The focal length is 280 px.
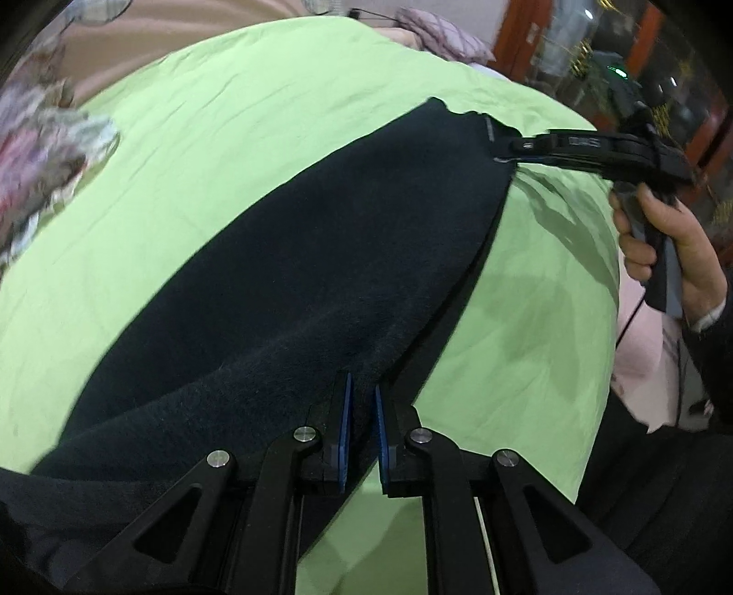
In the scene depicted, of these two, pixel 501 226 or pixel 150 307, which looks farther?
pixel 501 226

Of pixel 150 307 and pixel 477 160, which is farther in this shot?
pixel 477 160

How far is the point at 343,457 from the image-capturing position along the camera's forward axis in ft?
0.225

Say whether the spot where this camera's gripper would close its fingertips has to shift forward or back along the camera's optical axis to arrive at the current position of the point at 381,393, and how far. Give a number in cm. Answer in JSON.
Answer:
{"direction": "back", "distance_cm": 3.0}

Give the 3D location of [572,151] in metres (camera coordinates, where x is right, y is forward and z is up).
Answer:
(0.157, 0.141, 0.116)

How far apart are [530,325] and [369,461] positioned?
0.124 metres

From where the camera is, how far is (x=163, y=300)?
0.128m

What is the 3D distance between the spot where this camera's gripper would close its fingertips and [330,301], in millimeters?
41

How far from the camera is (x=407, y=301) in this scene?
137 millimetres

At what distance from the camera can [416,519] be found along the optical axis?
10.6cm

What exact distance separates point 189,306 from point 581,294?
26.1 centimetres

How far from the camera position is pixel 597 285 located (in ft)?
0.571

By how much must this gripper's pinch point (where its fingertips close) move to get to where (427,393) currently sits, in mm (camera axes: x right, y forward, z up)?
(33, 1, -7)

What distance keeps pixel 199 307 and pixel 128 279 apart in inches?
2.56

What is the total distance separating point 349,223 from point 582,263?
19.1cm

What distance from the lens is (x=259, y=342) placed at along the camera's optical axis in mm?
128

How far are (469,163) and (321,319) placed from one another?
166mm

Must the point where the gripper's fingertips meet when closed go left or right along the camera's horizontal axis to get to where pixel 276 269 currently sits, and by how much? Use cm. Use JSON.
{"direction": "left", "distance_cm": 4.3}

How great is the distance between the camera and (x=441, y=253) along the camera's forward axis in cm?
15.2

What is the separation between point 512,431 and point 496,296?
8.0 cm

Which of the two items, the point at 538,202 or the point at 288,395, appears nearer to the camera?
the point at 288,395

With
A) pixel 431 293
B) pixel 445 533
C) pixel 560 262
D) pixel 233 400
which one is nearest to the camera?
pixel 445 533

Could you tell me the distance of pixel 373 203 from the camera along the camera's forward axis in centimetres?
16.1

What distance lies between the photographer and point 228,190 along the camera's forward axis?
0.523 feet

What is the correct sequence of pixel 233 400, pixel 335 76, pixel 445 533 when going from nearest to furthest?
pixel 445 533, pixel 233 400, pixel 335 76

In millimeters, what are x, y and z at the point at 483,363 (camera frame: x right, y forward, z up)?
(66, 140, -30)

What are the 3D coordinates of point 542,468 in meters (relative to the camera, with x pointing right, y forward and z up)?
(0.102, 0.116, -0.091)
